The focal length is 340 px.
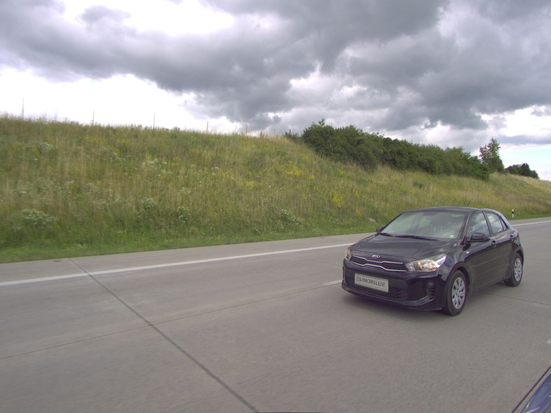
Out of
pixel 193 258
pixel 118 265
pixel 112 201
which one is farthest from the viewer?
pixel 112 201

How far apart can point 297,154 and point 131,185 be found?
1866 cm

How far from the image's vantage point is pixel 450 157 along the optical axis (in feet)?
199

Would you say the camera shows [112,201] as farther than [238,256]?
Yes

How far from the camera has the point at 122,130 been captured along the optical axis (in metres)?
24.6

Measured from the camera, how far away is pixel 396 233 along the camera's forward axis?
225 inches

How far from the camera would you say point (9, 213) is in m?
12.5

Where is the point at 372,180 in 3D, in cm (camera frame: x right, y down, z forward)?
(1006, -262, 3499)

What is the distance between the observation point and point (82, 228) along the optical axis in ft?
43.5

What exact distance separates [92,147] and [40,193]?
23.6 feet

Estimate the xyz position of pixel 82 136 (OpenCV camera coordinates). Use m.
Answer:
(-11.92, -4.15, 21.55)

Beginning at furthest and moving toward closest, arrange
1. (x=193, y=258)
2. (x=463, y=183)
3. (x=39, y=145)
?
(x=463, y=183), (x=39, y=145), (x=193, y=258)

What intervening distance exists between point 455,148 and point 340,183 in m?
48.5

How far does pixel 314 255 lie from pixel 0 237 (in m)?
10.3

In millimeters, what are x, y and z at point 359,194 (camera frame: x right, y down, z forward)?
(7043, -944, 28292)

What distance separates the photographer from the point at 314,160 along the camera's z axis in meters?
33.9

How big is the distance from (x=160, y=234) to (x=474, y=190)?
4580 centimetres

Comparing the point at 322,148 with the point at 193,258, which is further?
the point at 322,148

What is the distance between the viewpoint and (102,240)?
43.2 ft

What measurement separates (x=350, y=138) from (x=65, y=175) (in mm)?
32888

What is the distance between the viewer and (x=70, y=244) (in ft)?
41.0

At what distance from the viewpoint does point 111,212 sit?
14702 mm

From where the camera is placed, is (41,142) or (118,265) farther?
(41,142)
